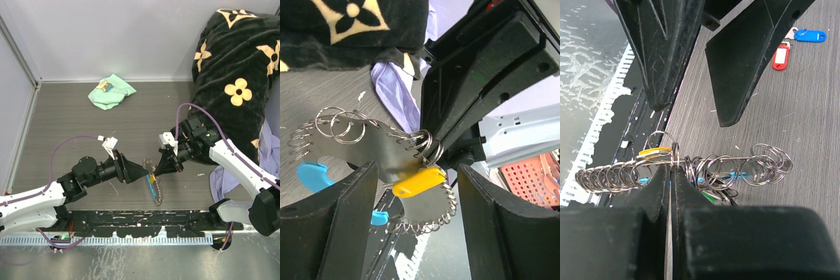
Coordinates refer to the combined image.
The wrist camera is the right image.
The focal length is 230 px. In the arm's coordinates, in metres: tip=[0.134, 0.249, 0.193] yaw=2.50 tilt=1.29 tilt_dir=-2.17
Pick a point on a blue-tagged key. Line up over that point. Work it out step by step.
Blue-tagged key: at (810, 35)
Where the gripper would land: (691, 208)
Error right in the image ≈ 0.209 m
Error up in the image ≈ 0.272 m
Image right, in the arm's axes = (cos(yaw), sin(yaw)) = (cos(2.50), sin(2.50)) = (-0.801, 0.598)
Image up, in the arm's axes = (-sin(yaw), cos(yaw)) = (-0.598, -0.801)
Move = error right × image right + error up × image up = 0.209 × (-0.801, 0.598) + 0.272 × (-0.598, -0.801) = (-0.330, -0.093) m
Goal = tip + move = (0.134, 0.249) + (-0.330, -0.093) = (-0.196, 0.156) m
Distance to move = √((-0.330)² + (-0.093)²) = 0.343 m
Lined up before the move (within 0.02 m)? 0.343 ≥ 0.02, so no
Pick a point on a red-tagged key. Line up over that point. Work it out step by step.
Red-tagged key: at (781, 58)
Where the gripper would land: (691, 208)
Error right in the image ≈ 0.155 m
Error up in the image ≈ 0.232 m
Image right, in the arm's axes = (cos(yaw), sin(yaw)) = (cos(2.50), sin(2.50)) = (-0.801, 0.598)
Image up, in the arm's axes = (-sin(yaw), cos(yaw)) = (-0.598, -0.801)
Move = error right × image right + error up × image up = 0.155 × (-0.801, 0.598) + 0.232 × (-0.598, -0.801) = (-0.263, -0.093) m
Goal = tip + move = (0.134, 0.249) + (-0.263, -0.093) = (-0.129, 0.156) m
Distance to move = √((-0.263)² + (-0.093)²) = 0.279 m
Lined up before the move (within 0.02 m)? 0.279 ≥ 0.02, so no
